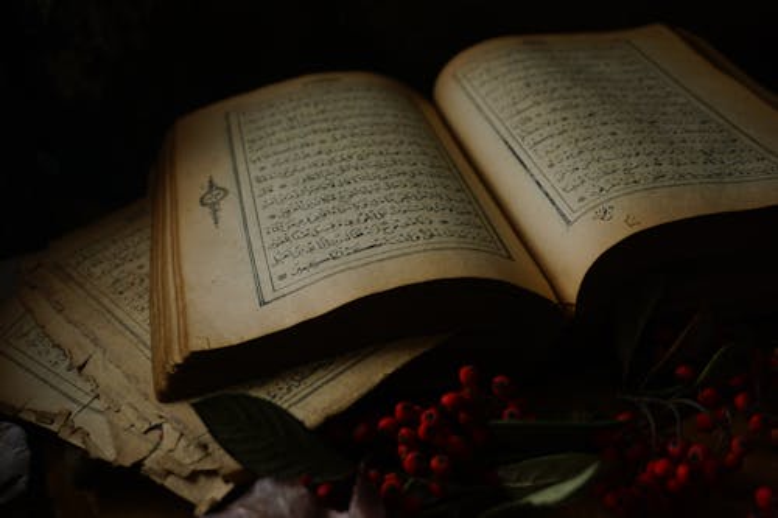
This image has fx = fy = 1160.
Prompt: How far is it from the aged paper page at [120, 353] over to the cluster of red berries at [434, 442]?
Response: 15.6 cm

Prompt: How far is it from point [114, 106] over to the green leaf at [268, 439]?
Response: 27.6 cm

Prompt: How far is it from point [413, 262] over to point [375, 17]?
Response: 26.9 cm

